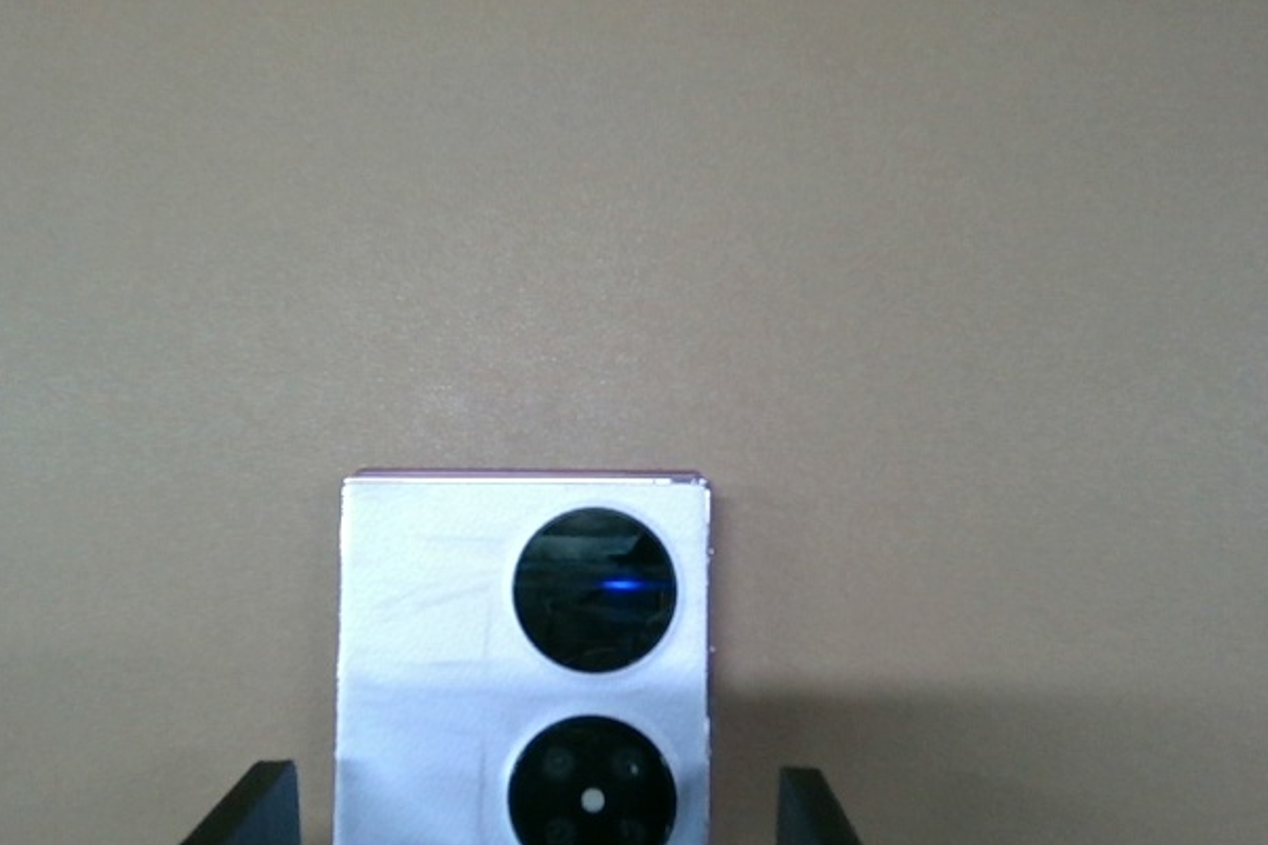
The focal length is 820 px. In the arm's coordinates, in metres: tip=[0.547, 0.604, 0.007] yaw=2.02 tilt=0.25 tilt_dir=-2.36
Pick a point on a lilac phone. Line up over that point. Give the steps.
Lilac phone: pixel (525, 692)
Spot straight below the gripper: (545, 786)
Error right in the picture ≈ -0.001 m
Error up in the picture ≈ 0.021 m
Picture right, in the arm's axes = (cos(yaw), sin(yaw)) = (cos(2.02), sin(2.02)) = (-0.434, 0.901)
Picture up, in the arm's axes = (-sin(yaw), cos(yaw)) = (-0.901, -0.434)
Move = error right * picture right + error up * picture up = -0.001 * (-0.434, 0.901) + 0.021 * (-0.901, -0.434) = (-0.018, -0.010) m
New position = tip + move = (0.547, 0.604) + (-0.018, -0.010) = (0.529, 0.594) m
Length of the move = sqrt((-0.018)^2 + (-0.010)^2) = 0.021 m
Lined up already (within 0.02 m)? 0.021 >= 0.02, so no
